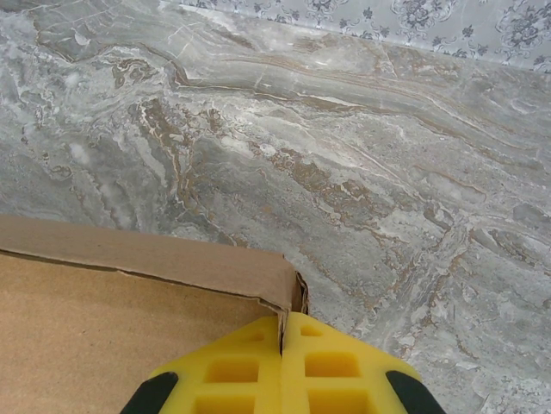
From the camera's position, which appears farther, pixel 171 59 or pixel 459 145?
pixel 171 59

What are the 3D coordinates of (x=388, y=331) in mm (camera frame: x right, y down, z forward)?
(84, 92, 249)

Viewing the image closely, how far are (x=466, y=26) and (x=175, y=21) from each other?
35.0 centimetres

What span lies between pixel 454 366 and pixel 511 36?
1.184 feet

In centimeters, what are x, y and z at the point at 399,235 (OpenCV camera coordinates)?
(10.4, 2.4, 28.5)

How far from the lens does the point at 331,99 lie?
1.177 feet

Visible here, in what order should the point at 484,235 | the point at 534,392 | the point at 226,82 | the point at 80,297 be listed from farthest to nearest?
the point at 226,82
the point at 484,235
the point at 534,392
the point at 80,297

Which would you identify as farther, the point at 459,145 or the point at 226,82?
the point at 226,82

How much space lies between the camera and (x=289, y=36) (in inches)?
16.05

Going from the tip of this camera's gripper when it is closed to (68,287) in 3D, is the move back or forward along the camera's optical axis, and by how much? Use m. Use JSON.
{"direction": "forward", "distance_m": 0.043}

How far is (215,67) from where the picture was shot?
0.385 meters

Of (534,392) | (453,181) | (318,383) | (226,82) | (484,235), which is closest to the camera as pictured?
(318,383)

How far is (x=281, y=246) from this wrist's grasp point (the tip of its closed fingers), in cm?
19.0

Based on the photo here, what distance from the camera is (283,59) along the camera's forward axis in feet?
1.277

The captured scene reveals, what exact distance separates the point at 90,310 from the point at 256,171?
0.204 meters

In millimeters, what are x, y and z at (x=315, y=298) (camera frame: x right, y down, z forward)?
(30, 71, 262)

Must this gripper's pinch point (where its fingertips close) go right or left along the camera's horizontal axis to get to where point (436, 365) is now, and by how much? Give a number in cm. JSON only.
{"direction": "right", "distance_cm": 11.4}

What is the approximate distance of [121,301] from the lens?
0.136 m

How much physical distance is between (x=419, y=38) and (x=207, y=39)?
260mm

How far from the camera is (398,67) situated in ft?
1.245

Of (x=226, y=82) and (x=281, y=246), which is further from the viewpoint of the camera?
(x=226, y=82)

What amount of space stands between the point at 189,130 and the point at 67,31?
24.2 centimetres

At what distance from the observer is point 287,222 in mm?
293

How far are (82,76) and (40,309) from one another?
33.5 centimetres

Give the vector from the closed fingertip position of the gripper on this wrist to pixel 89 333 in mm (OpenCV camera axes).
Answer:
(-79, 17, 47)

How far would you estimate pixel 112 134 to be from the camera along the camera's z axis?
0.342 meters

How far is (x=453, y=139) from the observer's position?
331 mm
